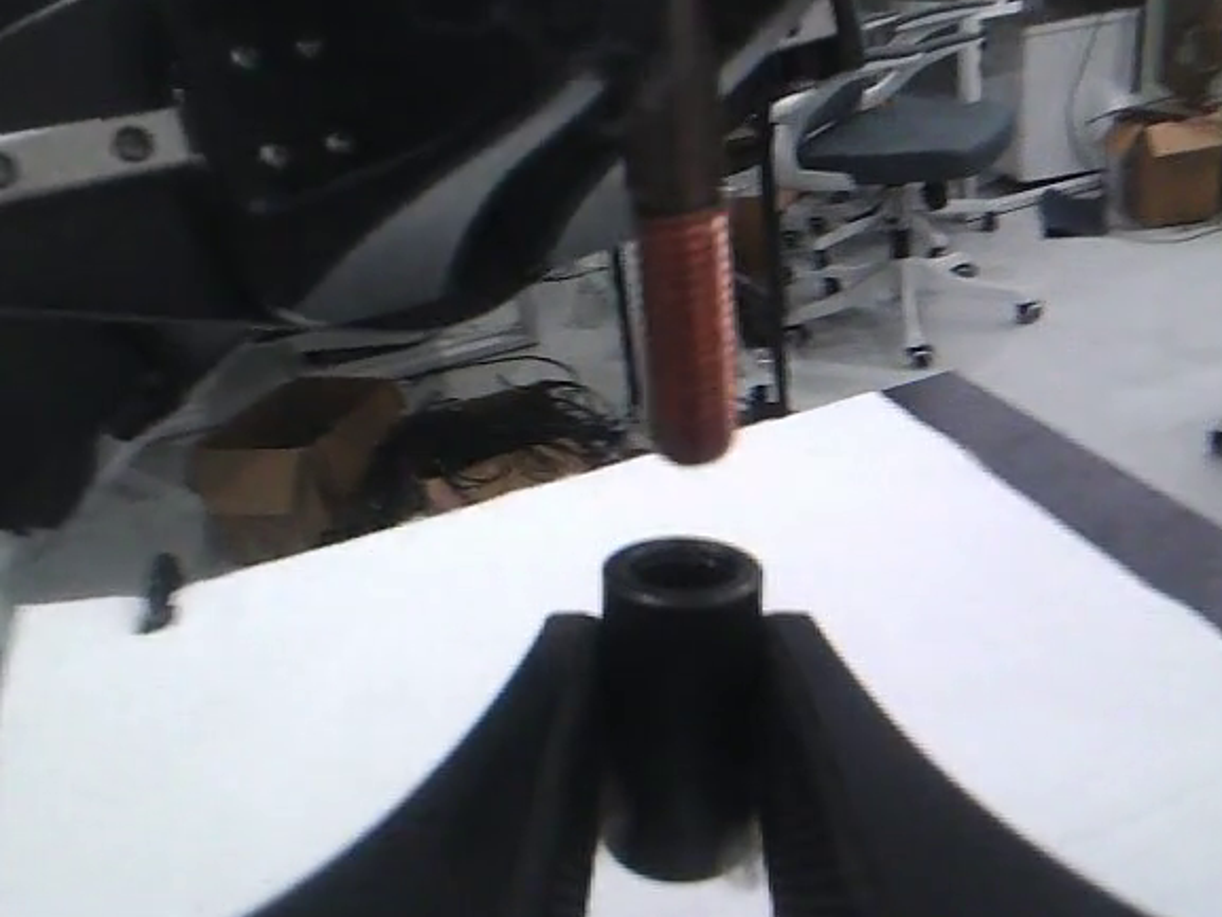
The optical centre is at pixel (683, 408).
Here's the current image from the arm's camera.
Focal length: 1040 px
(1) xyz of the bolt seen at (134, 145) relative to the camera, in cm, axes x forward, y right, z down.
Solution: [13.6, -7.0, -3.4]
